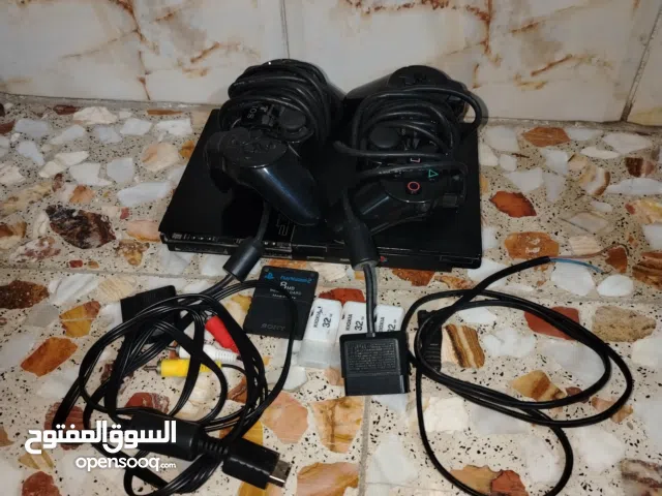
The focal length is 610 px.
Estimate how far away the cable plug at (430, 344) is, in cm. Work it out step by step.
Edge pixels: (424, 310), (439, 371)
Physical size ≈ 4.1 cm
Apparent size = √((439 - 424)² + (371 - 310)²) = 63 px
Distance from the camera = focal length · physical size / apparent size = 610 · 4.1 / 63 = 39.7 cm
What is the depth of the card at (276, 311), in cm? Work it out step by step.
Edge pixels: (292, 268), (271, 336)
Physical size ≈ 5.0 cm
Apparent size = √((292 - 271)² + (336 - 268)²) = 71 px
Distance from the camera = focal length · physical size / apparent size = 610 · 5.0 / 71 = 43.0 cm
